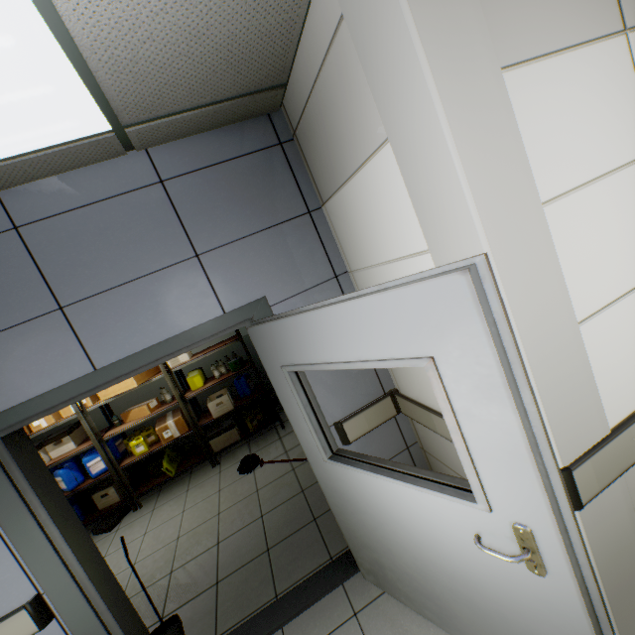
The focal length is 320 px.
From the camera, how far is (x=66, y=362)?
6.07 feet

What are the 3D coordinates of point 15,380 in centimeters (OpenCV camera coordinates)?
(-170, 35, 179)

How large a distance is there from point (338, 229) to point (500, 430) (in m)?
1.54

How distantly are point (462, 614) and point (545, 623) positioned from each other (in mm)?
509

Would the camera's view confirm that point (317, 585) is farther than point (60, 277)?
Yes

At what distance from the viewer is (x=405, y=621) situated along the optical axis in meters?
1.99

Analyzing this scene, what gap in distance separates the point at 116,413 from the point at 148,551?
2359mm

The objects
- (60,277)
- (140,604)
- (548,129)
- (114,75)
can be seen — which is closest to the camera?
(548,129)

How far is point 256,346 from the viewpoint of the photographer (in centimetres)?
203

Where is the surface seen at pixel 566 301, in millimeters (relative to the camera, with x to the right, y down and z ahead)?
(946, -62, 1208)

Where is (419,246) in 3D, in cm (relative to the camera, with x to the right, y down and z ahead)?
(47, -33, 146)

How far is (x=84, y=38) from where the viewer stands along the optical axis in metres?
1.12

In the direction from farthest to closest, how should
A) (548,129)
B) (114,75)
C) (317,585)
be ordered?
(317,585) → (114,75) → (548,129)

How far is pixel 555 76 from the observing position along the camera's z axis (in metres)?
1.20

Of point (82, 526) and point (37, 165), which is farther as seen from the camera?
point (82, 526)

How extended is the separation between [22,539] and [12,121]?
7.08ft

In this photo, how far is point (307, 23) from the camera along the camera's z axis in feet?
4.91

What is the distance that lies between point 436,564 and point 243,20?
2.69 meters

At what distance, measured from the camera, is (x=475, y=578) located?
1.46m

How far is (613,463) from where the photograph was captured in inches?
50.5

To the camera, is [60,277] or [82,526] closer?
[60,277]

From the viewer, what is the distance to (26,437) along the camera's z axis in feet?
6.38

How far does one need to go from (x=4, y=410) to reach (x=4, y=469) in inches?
13.2
